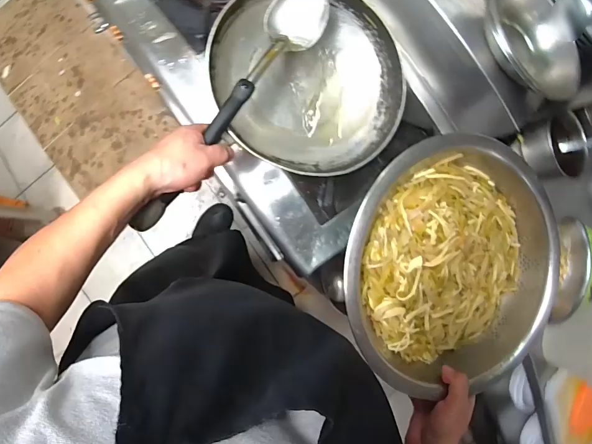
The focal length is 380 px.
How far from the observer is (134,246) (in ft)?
4.243

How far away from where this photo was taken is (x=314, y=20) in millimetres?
469

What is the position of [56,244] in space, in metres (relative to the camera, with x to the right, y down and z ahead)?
(-0.221, 0.022, 0.307)

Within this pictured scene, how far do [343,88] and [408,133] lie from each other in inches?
7.48

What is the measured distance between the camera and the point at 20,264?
0.943ft

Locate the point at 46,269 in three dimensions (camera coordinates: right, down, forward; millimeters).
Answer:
(-225, 45, 294)

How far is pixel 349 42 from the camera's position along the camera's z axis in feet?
1.792

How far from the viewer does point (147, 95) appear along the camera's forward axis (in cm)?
131.0

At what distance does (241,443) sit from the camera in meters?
0.193

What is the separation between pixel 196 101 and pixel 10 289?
17.23 inches

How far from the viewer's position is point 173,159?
0.391 m

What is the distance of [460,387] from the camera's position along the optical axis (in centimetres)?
37.7

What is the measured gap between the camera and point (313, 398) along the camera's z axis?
206 mm

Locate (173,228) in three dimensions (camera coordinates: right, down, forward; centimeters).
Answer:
(-43.2, 2.2, 130.4)
